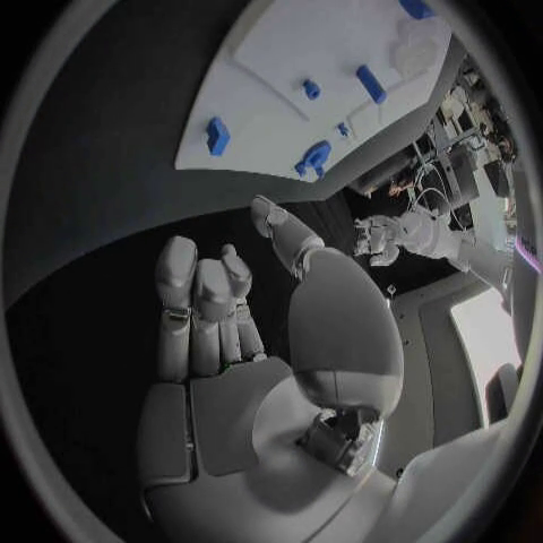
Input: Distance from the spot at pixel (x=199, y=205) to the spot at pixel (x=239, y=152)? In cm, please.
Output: About 12.0 centimetres.
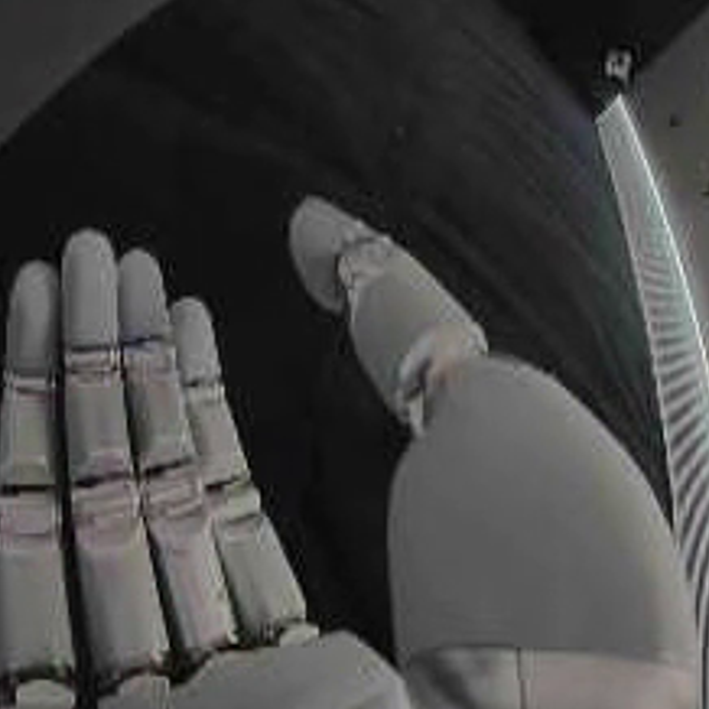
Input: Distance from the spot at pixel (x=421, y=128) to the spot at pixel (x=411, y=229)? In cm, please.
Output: About 34.9 centimetres.
